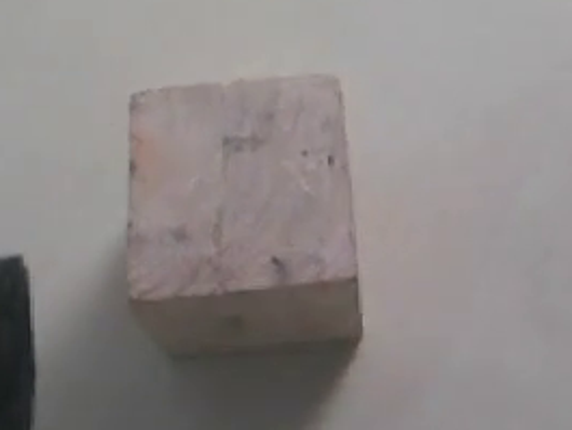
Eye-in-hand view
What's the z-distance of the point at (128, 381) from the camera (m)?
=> 0.215
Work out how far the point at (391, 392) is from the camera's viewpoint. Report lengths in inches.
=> 8.2
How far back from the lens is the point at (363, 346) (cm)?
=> 21.3
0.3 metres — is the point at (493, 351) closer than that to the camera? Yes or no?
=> Yes
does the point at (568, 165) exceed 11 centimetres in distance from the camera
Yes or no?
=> Yes
